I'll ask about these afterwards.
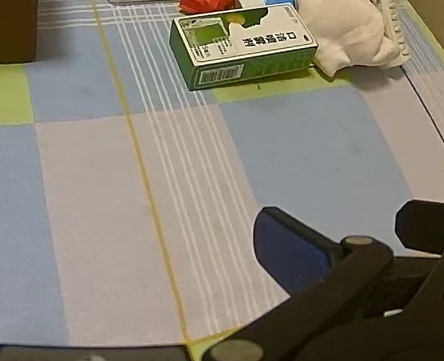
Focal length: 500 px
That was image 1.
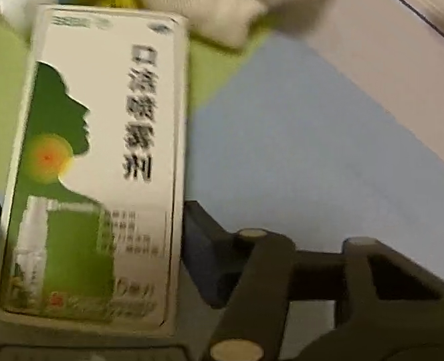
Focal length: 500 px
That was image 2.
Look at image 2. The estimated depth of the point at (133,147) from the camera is 146 millimeters.
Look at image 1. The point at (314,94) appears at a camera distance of 435 millimeters.
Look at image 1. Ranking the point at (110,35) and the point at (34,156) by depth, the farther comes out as the point at (110,35).
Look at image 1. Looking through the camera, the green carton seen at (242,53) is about 386 millimeters away.
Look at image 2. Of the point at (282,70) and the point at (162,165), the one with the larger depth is the point at (282,70).
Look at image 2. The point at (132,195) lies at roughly 141 millimeters from the camera.
